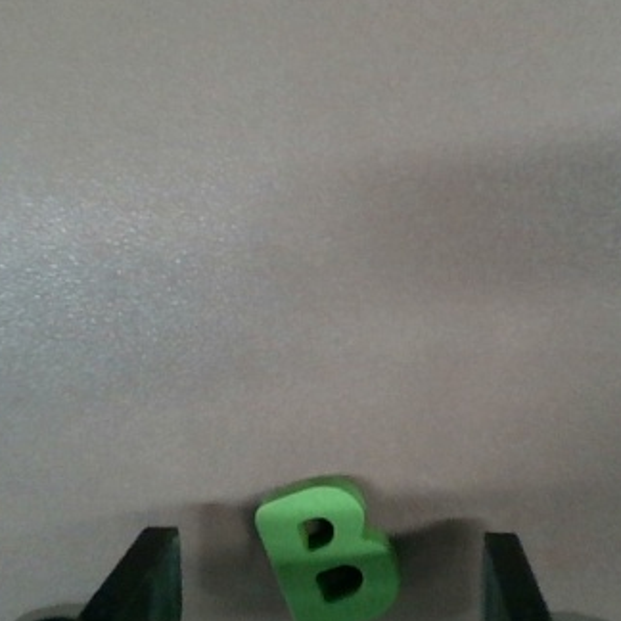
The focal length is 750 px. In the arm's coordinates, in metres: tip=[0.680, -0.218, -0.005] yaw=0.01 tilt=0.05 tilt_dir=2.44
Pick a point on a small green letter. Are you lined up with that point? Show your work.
Small green letter: at (338, 574)
Where the gripper would land: (329, 584)
Offset right in the picture ≈ 0.003 m
Offset up in the picture ≈ 0.004 m
Picture right, in the arm's axes = (cos(yaw), sin(yaw)) = (cos(0.01), sin(0.01)) = (1.000, 0.010)
Picture up, in the arm's axes = (-sin(yaw), cos(yaw)) = (-0.010, 1.000)
Move = offset right × picture right + offset up × picture up = 0.003 × (1.000, 0.010) + 0.004 × (-0.010, 1.000) = (0.003, 0.004) m
Target = tip + move = (0.680, -0.218) + (0.003, 0.004) = (0.683, -0.214) m
Length of the move = √(0.003² + 0.004²) = 0.005 m
Lined up (within 0.02 m)? 0.005 < 0.02, so yes
